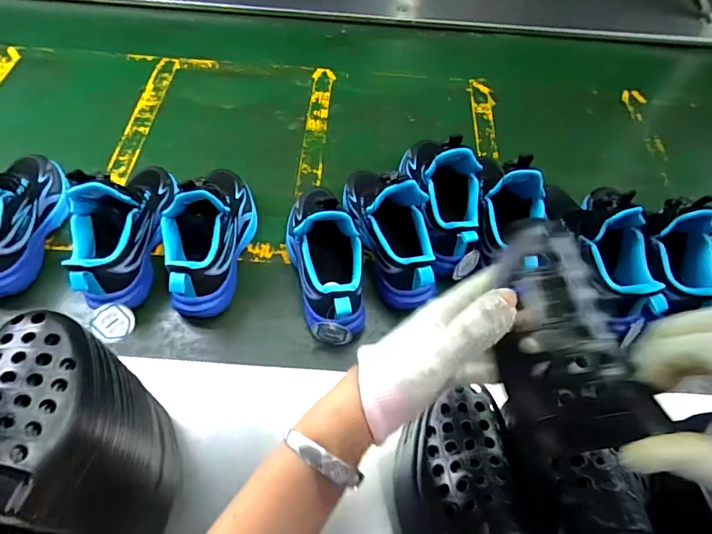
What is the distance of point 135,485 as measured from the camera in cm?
39.2

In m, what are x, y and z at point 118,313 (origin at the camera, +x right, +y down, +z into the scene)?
(-0.298, 0.059, 0.565)

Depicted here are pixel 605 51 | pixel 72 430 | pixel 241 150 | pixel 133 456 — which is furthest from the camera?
pixel 605 51

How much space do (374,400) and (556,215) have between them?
53.0 cm

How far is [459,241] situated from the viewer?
0.571m

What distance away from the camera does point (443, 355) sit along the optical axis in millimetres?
253

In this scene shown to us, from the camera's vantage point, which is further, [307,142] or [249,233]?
[307,142]

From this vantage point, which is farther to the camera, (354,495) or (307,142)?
(307,142)

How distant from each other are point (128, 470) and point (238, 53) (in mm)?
830

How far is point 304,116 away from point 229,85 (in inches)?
6.78

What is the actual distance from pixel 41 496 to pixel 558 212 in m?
0.677

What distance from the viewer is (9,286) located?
0.594 meters

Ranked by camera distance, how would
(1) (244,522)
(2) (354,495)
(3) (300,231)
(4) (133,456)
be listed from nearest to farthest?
1. (1) (244,522)
2. (4) (133,456)
3. (2) (354,495)
4. (3) (300,231)

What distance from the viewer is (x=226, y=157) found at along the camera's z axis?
2.544 feet

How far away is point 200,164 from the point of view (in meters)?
0.767

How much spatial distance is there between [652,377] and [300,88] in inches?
31.64

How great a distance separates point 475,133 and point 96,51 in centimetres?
79.4

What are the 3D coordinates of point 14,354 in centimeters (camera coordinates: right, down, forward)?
(-24.7, 6.3, 32.6)

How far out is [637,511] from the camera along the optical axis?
0.293 metres

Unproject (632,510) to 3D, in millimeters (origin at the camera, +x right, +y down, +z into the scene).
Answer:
(179, 158, 292)

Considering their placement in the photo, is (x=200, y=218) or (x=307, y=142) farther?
(x=307, y=142)

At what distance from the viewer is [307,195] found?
65.3 centimetres

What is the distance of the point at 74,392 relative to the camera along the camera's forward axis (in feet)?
1.085
